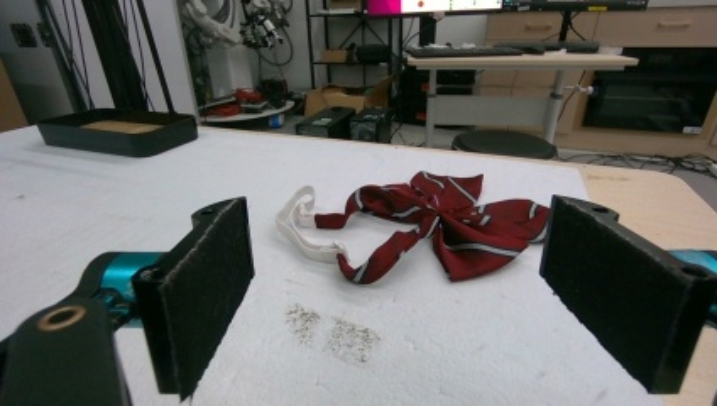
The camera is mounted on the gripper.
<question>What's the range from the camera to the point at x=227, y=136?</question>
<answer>I'd estimate 0.508 m.</answer>
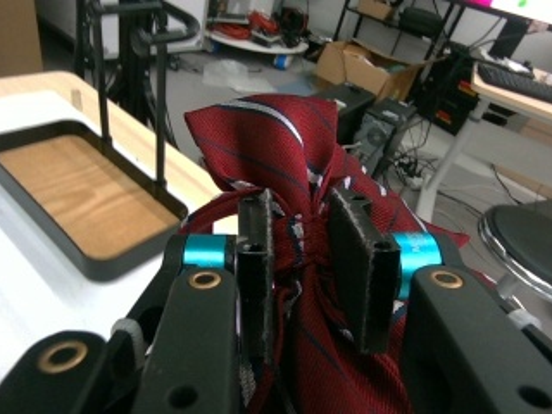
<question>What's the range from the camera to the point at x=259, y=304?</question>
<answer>I'd estimate 0.079 m.</answer>
